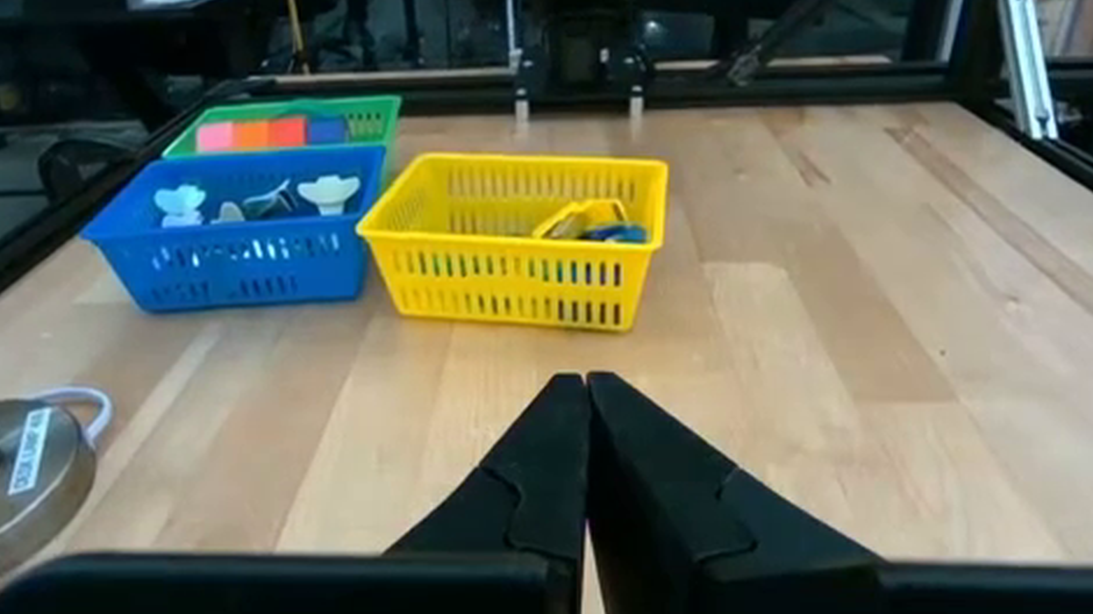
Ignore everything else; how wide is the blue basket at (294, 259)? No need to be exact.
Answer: approximately 14 cm
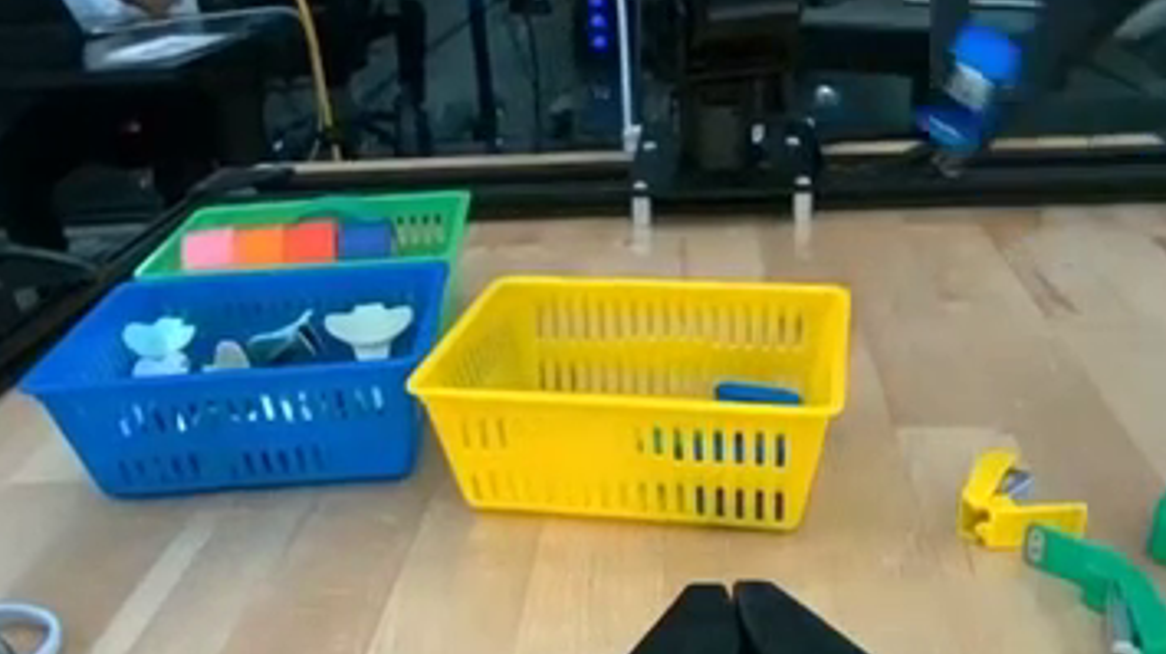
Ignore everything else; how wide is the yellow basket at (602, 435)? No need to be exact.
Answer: approximately 15 cm
